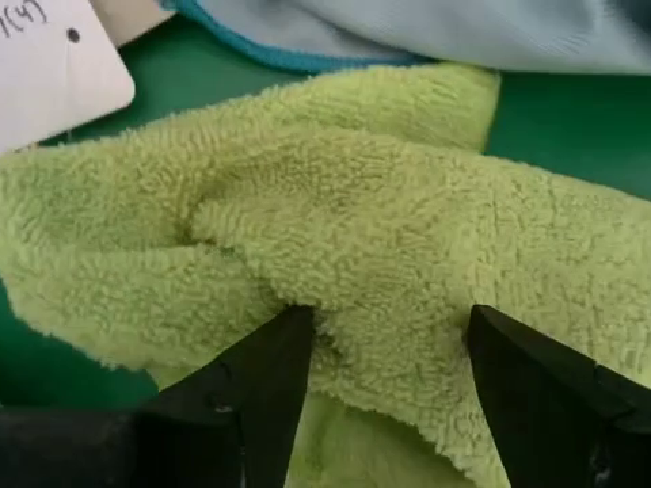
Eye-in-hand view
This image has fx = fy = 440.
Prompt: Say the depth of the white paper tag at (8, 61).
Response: 103 mm

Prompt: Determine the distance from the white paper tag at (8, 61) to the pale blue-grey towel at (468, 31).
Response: 113 mm

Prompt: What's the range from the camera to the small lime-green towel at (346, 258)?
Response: 104 mm

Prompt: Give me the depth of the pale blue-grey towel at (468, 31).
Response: 115 mm

